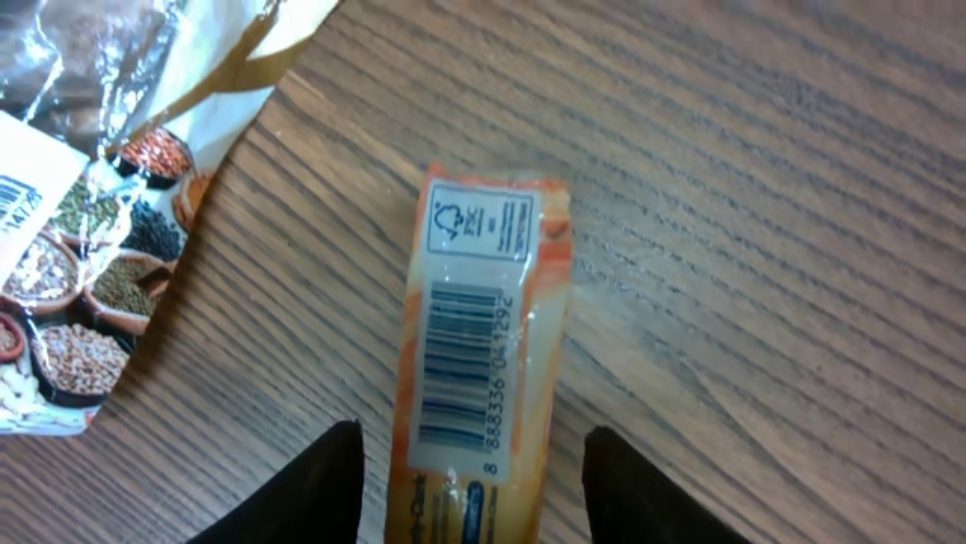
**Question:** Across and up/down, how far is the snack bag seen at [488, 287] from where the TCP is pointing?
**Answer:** 0.2cm to the right, 3.7cm up

